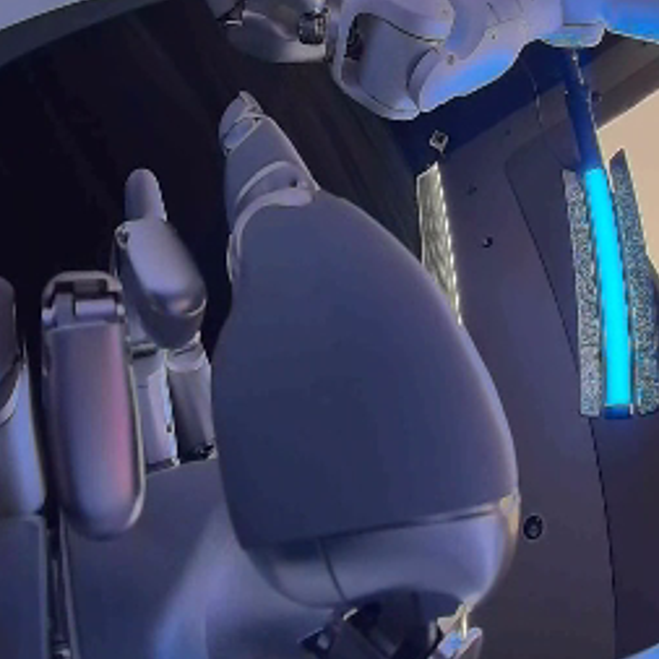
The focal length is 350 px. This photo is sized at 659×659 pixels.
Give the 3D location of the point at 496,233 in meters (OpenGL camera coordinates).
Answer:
(1.002, 0.413, -1.976)

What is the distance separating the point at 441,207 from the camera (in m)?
2.434

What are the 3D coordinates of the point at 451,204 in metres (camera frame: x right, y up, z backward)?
(0.880, 0.664, -2.371)

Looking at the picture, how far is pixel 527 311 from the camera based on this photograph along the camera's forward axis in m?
1.594

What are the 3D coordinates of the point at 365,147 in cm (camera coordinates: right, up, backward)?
(24.9, 87.1, -203.0)

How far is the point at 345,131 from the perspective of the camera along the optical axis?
5.952 feet

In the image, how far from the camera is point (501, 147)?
236.0cm

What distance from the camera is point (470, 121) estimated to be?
2.581m

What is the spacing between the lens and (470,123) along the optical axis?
2589 mm

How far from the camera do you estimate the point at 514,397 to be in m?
1.431

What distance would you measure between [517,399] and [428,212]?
1409mm

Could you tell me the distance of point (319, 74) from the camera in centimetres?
172.2

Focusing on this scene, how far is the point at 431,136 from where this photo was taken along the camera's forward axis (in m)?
2.637
